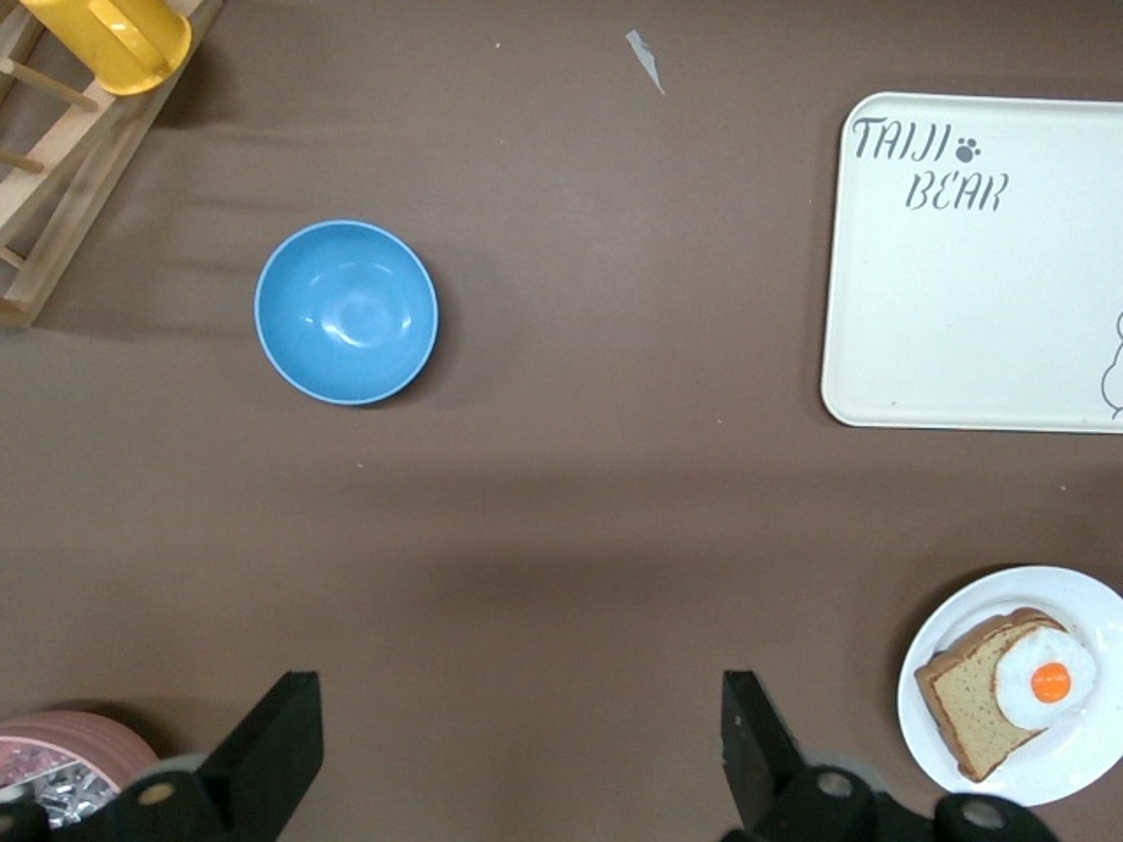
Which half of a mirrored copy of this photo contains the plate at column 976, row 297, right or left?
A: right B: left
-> B
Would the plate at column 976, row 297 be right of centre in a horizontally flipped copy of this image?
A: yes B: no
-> B
